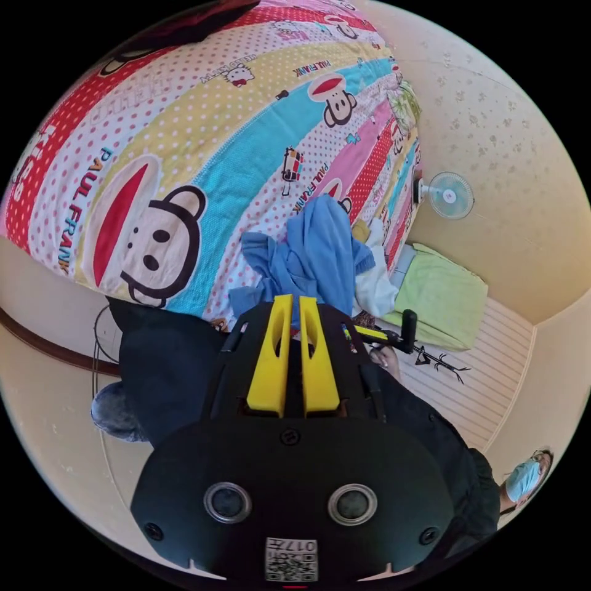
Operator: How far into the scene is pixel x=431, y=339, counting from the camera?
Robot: 1.73 m
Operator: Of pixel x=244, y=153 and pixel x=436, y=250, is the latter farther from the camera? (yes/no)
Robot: yes
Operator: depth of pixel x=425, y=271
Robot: 1.80 m
